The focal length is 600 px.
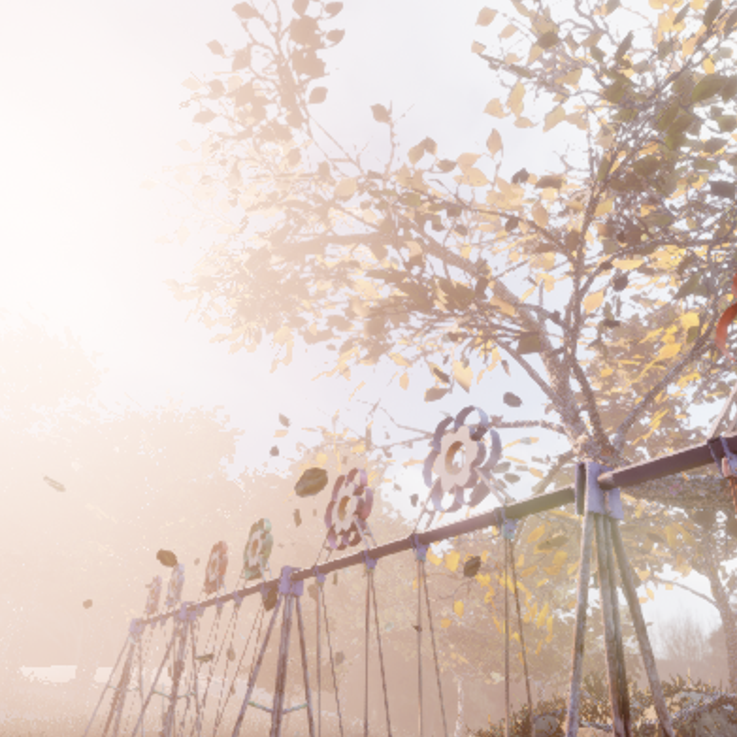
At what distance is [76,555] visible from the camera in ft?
237

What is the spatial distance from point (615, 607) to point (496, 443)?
6.78 feet

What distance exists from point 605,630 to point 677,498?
13521 millimetres

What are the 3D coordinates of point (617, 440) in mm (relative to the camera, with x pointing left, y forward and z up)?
(-7784, 18834, -2370)

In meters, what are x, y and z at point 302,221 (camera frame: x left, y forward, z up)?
(2.44, 22.92, 5.22)

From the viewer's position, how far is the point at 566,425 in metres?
20.6

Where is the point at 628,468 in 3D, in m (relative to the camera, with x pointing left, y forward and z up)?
(-1.98, 4.55, -0.79)

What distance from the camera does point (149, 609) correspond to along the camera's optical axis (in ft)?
56.6

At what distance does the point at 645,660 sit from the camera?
432cm

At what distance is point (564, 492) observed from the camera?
5.00 m

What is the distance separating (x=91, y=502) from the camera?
204 ft

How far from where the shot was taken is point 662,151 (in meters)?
21.2

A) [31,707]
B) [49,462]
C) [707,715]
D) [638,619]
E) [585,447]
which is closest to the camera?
[638,619]

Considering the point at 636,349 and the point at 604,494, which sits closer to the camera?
the point at 604,494

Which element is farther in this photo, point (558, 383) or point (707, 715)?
point (558, 383)

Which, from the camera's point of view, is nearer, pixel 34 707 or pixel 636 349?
pixel 636 349

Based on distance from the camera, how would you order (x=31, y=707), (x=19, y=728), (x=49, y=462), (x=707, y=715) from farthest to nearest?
(x=49, y=462) → (x=31, y=707) → (x=19, y=728) → (x=707, y=715)

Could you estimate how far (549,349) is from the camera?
22.8 meters

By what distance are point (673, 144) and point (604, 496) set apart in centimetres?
1252

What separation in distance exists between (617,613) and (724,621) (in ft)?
140

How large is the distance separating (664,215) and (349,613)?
5746 centimetres

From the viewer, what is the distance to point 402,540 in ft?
22.5

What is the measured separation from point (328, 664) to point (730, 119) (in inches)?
1477
